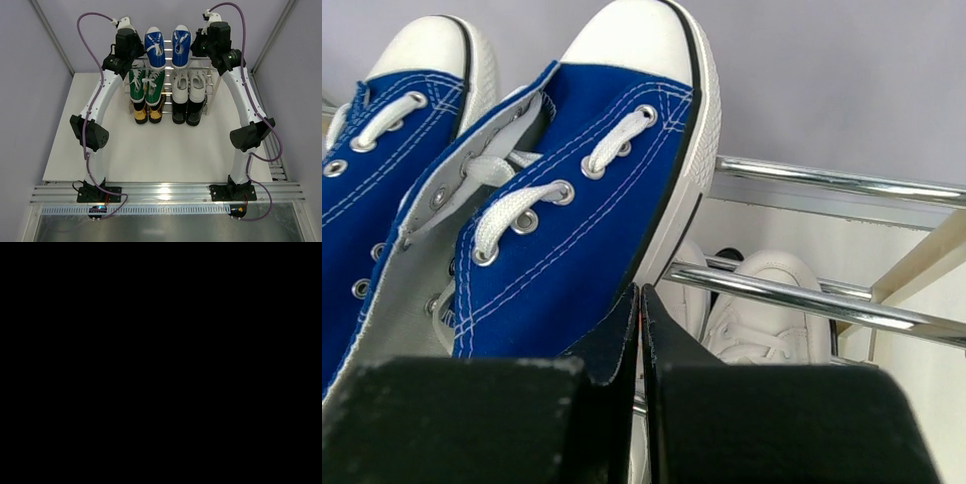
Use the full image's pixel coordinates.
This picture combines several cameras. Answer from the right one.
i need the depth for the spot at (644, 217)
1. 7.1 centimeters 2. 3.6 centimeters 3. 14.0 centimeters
3
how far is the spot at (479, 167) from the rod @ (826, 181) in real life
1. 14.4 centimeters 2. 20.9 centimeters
1
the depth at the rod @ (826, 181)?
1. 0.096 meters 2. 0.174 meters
2
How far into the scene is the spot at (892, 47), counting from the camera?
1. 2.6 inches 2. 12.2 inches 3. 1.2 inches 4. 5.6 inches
2
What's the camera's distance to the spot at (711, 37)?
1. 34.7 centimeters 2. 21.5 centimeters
1
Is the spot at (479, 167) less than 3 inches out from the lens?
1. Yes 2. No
2
